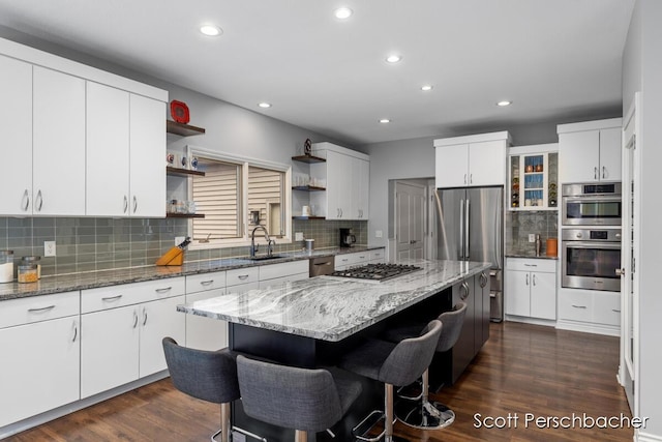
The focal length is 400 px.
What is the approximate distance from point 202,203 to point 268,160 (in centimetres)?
98

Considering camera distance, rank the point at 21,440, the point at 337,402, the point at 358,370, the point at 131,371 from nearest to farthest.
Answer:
1. the point at 337,402
2. the point at 358,370
3. the point at 21,440
4. the point at 131,371

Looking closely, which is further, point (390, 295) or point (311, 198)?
point (311, 198)

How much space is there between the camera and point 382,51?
3.26m

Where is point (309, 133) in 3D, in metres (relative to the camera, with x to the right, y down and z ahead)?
(-0.31, -1.30, 6.00)

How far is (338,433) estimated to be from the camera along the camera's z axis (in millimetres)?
2131

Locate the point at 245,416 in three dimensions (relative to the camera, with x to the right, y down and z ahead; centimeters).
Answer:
(-46, 106, 220)

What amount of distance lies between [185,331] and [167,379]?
16.2 inches

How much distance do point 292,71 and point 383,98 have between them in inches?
49.2

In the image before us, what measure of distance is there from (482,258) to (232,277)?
331cm

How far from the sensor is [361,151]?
23.3 ft

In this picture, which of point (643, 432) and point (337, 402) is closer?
point (337, 402)

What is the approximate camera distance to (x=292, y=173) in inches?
220

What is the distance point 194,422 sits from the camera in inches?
105

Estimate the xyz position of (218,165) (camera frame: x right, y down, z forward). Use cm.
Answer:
(-137, -68, 492)

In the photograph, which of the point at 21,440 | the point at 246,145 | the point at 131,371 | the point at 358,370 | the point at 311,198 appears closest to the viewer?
the point at 358,370

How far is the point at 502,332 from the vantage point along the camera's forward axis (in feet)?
15.6

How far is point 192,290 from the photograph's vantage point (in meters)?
3.49

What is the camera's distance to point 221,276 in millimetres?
3750

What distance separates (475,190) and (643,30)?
127 inches

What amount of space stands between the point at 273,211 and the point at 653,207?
4.17 metres

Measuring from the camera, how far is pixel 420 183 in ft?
25.1

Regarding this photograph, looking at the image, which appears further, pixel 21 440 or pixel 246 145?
pixel 246 145
